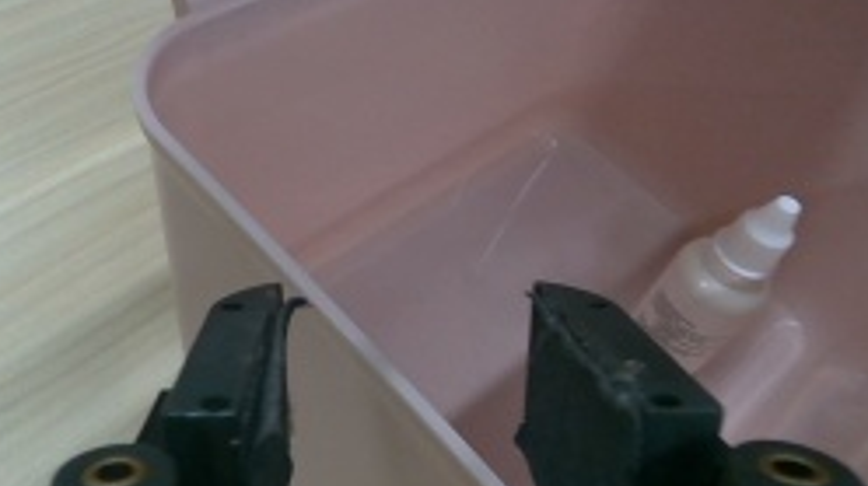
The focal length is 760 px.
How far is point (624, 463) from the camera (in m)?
0.07
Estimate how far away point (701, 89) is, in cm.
28.4
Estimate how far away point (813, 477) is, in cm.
6.7
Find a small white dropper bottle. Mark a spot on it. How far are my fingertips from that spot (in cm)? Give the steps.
Where the fingertips would meet: pixel (414, 341), depth ≈ 11.4 cm
Small white dropper bottle: pixel (722, 281), depth ≈ 23.1 cm
Ahead = object depth - fingertip depth = 23.1 - 11.4 = 11.7 cm
Right of the fingertips ≈ 10.4 cm
Down from the fingertips ≈ -1.0 cm
Total distance = √(ahead² + right² + down²) = √(11.7² + 10.4² + (-1.0)²) = 15.7 cm
